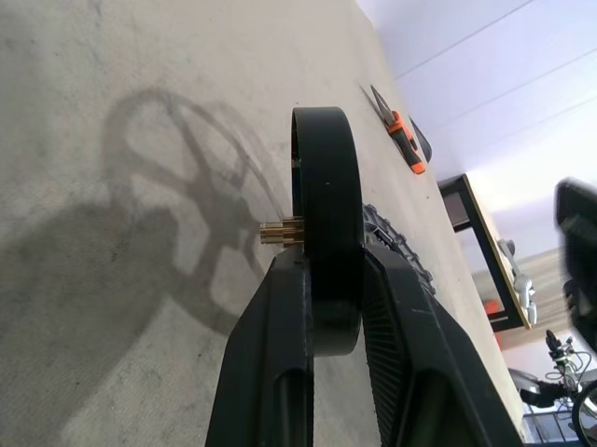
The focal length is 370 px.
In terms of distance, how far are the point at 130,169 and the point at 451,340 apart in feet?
0.330

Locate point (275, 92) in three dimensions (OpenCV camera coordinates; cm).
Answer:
(-1.5, -8.2, 22.8)

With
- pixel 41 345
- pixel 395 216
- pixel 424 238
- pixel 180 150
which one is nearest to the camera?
pixel 41 345

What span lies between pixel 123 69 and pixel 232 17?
0.116 meters

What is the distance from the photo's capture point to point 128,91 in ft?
0.414

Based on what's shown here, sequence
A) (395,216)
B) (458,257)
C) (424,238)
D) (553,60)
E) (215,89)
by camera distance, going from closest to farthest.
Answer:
(215,89), (395,216), (424,238), (458,257), (553,60)

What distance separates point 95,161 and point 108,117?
0.060ft

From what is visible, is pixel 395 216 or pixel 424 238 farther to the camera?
pixel 424 238

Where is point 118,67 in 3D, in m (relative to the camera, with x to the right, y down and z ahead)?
(-0.063, -0.055, 0.126)

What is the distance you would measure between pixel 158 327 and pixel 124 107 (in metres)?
0.073

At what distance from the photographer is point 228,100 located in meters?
0.179

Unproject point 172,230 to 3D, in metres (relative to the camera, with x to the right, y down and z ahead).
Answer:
(-0.041, 0.002, 0.119)

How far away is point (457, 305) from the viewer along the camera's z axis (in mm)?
462

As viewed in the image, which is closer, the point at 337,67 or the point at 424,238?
the point at 337,67

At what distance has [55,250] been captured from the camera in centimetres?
8.8

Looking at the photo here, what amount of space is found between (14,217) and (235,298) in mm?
71

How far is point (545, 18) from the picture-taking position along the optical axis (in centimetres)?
86.3

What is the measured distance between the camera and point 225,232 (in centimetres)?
14.1

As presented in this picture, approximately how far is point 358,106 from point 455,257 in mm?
319

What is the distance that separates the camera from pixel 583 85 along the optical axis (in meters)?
1.146

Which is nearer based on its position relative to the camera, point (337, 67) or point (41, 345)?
point (41, 345)

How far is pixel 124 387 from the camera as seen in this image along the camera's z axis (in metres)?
0.089

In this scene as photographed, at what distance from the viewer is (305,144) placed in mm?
99
